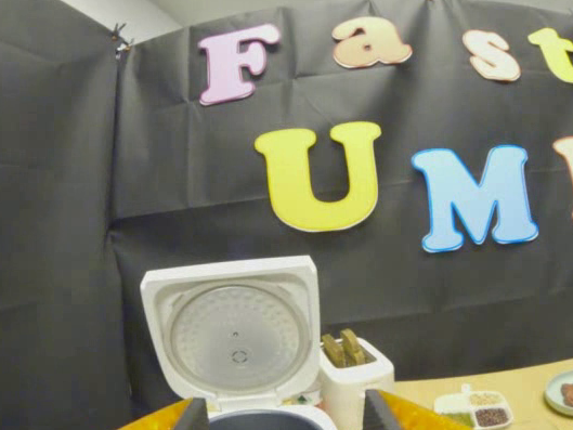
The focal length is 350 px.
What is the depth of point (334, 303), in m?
0.965
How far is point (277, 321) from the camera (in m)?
0.507
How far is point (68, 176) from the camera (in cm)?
92.2
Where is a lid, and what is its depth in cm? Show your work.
Pixel: (229, 310)
Edges: (152, 341), (318, 327)
Size in the image = sqrt((318 - 152)^2 + (341 - 327)^2) = 167 px
Actual size ≈ 25.5 cm
Depth = focal length * actual size / size in the image = 350 * 25.5 / 167 = 53.4 cm
